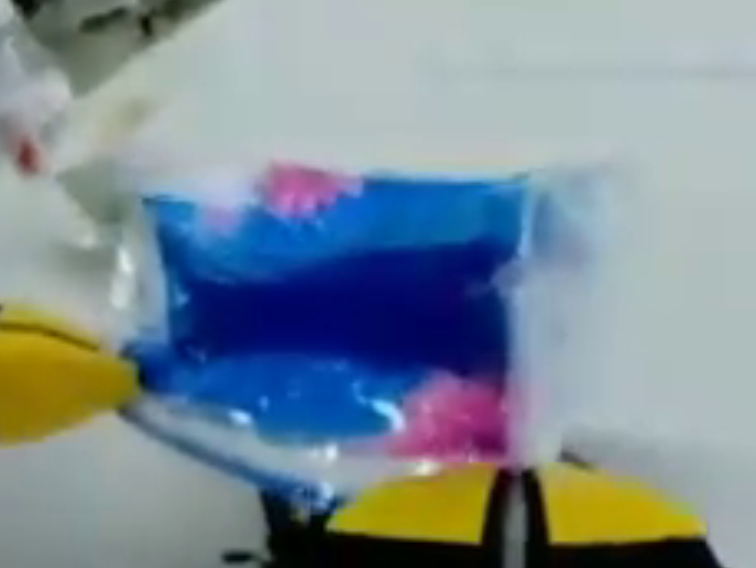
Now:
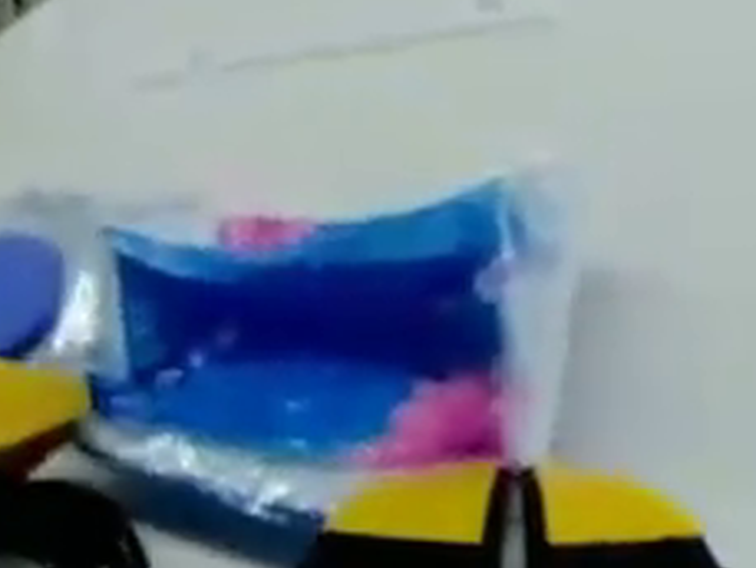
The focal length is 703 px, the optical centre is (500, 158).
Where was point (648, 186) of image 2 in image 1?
out of view
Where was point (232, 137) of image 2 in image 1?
[577, 147]
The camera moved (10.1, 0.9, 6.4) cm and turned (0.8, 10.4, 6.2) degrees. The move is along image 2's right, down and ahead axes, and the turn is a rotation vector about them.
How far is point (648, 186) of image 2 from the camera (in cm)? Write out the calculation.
Match in image 1: out of view, so can't triangulate
Depth by eye ≈ 22.7 cm
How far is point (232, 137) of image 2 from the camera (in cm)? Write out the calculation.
Match in image 1: (577, 147)
Lens distortion: too large to triangulate
Depth by eye ≈ 32.2 cm
